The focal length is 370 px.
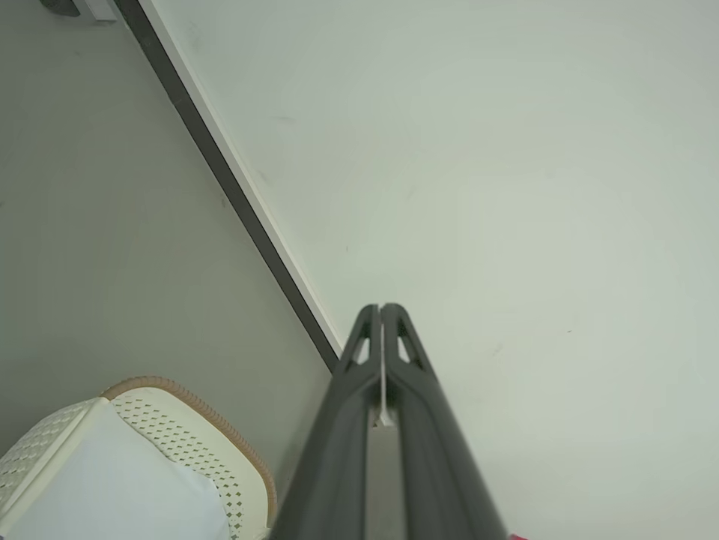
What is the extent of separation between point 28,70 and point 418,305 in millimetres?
756

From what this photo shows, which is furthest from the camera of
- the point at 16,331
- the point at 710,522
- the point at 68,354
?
the point at 710,522

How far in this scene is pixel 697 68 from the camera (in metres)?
0.52

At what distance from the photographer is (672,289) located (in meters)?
0.69

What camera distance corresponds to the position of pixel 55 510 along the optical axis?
331 millimetres

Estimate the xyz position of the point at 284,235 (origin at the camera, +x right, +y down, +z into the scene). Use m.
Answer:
(-0.165, -0.076, 0.814)

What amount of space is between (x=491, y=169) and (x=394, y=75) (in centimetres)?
23.4

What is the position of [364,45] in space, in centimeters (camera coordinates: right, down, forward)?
(0.8, -36.7, 60.5)

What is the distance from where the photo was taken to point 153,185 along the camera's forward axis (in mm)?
628

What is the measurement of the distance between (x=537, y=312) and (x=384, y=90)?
0.55 metres

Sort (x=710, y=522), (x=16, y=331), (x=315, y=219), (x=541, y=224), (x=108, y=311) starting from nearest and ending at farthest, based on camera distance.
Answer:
(x=16, y=331) → (x=108, y=311) → (x=541, y=224) → (x=315, y=219) → (x=710, y=522)

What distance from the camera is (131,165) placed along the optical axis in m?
0.60

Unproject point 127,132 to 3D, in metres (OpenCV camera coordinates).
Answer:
(-0.377, -0.224, 0.605)

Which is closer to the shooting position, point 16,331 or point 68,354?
point 16,331

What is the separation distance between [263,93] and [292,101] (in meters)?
0.06

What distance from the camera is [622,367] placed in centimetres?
79.9

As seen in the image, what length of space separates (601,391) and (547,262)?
0.40 meters

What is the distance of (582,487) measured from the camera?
3.380 ft

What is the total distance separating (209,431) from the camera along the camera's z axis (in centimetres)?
44.8

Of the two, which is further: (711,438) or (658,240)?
(711,438)

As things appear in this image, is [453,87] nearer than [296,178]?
Yes

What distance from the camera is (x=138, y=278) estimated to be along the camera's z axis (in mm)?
557

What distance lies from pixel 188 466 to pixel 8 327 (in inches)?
10.72
